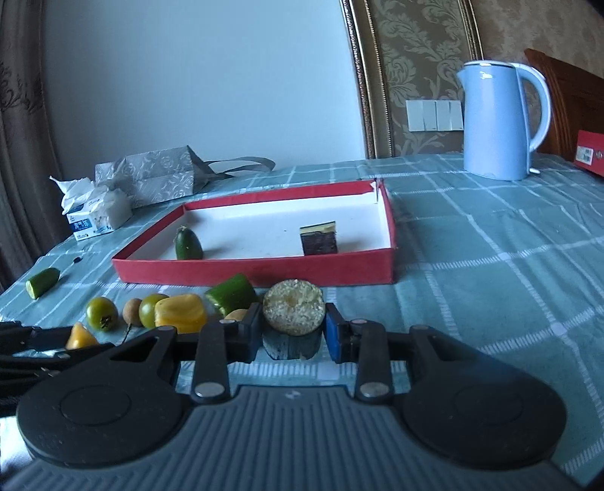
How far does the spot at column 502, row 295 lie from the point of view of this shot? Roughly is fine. around 18 cm
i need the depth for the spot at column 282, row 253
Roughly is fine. around 31 cm
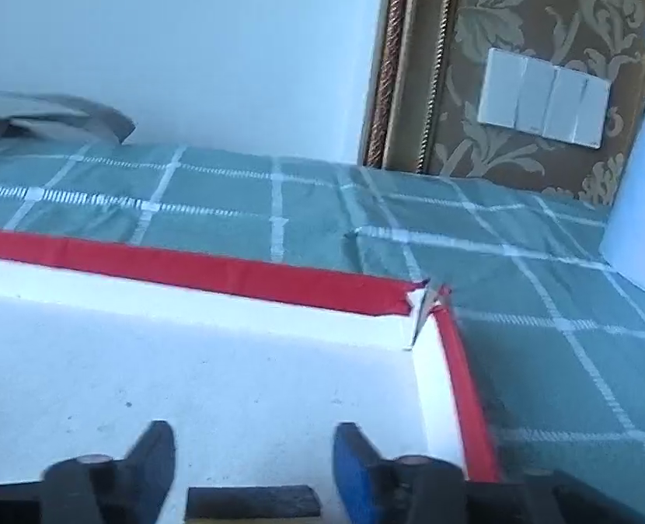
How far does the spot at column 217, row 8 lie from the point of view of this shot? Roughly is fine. around 63 cm
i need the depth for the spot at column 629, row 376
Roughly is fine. around 30 cm
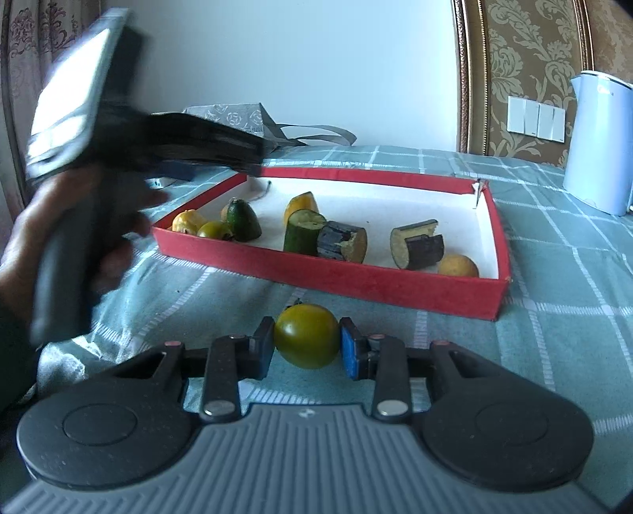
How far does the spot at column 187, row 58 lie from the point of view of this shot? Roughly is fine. around 77 cm
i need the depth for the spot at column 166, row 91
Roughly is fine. around 86 cm
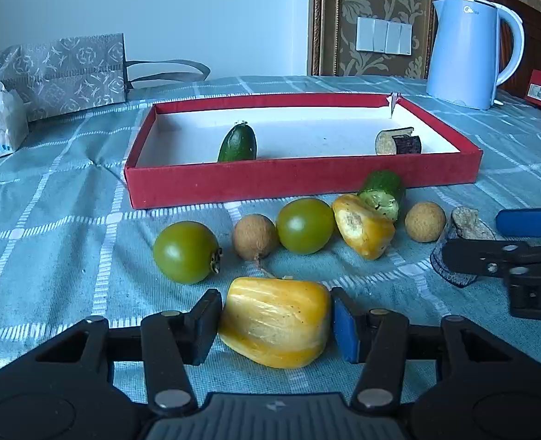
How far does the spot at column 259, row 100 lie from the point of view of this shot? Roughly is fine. around 40 cm
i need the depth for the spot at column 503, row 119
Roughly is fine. around 54 cm
